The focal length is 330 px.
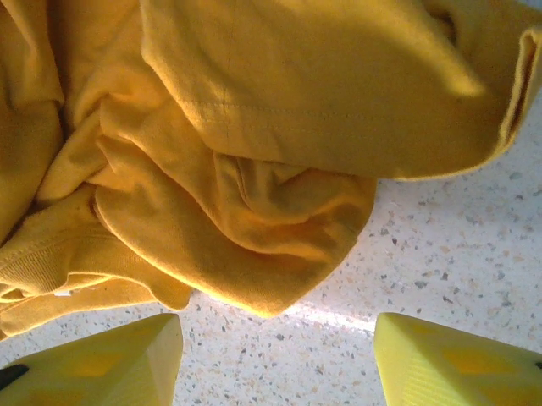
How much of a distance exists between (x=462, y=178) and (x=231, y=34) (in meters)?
0.104

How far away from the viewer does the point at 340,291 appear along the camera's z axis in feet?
0.487

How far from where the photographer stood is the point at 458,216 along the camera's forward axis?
12.8cm

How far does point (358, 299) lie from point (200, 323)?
0.085m

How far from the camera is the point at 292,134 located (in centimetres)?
13.1

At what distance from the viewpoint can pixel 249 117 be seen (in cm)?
13.2

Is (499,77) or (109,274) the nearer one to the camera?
(499,77)

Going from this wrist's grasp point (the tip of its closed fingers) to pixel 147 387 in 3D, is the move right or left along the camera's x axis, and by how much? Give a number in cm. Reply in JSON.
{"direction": "left", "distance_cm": 2.8}

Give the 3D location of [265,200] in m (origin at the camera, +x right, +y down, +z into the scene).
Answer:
(-0.003, -0.003, 0.133)

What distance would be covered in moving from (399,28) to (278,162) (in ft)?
0.210

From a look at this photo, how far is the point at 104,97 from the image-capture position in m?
0.154

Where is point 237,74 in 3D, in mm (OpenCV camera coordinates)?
(-14, -52, 130)

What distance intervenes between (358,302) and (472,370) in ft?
0.261

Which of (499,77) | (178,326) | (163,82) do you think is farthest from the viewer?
(163,82)

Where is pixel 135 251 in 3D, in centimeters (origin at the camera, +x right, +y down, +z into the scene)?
(-6.2, 2.0, 14.9)

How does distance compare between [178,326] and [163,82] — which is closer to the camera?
[178,326]

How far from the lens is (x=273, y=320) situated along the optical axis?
0.532ft

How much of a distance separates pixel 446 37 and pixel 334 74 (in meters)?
0.039

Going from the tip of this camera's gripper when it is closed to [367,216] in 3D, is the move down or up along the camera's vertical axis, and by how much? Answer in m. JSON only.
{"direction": "up", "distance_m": 0.031}

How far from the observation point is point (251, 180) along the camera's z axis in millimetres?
136

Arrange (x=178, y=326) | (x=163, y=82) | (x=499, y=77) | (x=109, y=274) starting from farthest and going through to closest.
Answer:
1. (x=109, y=274)
2. (x=163, y=82)
3. (x=499, y=77)
4. (x=178, y=326)

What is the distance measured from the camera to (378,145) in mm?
125

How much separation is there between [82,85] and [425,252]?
0.174m

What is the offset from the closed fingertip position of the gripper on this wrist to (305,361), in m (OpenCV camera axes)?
(0.015, 0.041, 0.068)

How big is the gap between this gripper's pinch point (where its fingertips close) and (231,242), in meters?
0.054

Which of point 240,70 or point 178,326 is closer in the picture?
point 178,326

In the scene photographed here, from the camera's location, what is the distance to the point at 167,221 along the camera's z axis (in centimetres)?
14.4
